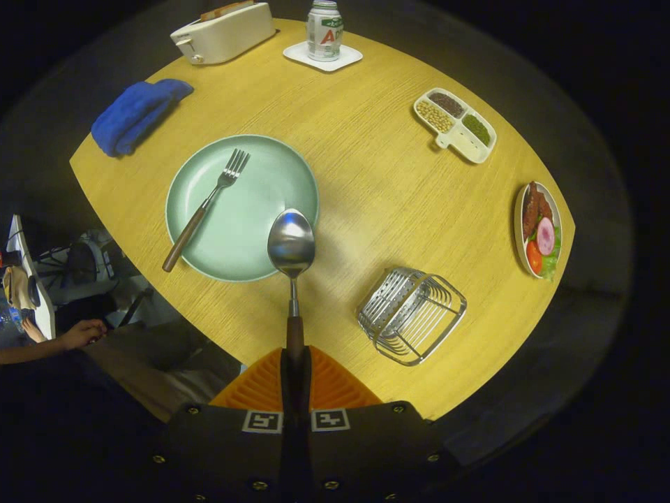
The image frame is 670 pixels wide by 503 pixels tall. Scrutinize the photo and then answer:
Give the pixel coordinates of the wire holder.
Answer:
(410, 315)

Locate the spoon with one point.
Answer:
[291, 269]

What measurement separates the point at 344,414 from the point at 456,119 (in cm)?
48.2

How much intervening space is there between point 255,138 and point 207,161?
0.249 feet

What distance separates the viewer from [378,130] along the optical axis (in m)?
0.30

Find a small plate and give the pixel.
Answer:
(539, 231)

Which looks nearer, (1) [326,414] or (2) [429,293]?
(1) [326,414]

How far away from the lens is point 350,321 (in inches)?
11.83

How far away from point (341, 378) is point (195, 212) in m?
0.29

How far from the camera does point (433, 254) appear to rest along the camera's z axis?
0.31 meters

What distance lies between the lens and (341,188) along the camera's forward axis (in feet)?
0.98

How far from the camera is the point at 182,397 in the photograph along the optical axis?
0.24 m

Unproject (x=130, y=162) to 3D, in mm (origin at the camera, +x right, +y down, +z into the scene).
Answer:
(-360, -199, 261)

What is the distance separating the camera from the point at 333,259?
0.30 meters

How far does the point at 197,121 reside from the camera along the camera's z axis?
0.28 meters

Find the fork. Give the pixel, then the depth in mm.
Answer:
(204, 209), 249 mm

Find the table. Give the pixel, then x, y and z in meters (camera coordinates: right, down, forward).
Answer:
[368,173], at (0.051, -0.125, 0.303)

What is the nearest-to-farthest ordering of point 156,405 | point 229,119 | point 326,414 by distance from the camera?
point 326,414
point 156,405
point 229,119

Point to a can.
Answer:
(324, 29)

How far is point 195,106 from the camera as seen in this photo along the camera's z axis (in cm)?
27.3

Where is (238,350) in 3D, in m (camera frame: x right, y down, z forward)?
(-0.137, 0.167, 0.284)

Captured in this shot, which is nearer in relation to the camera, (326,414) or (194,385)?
(326,414)

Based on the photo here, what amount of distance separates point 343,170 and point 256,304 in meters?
0.24
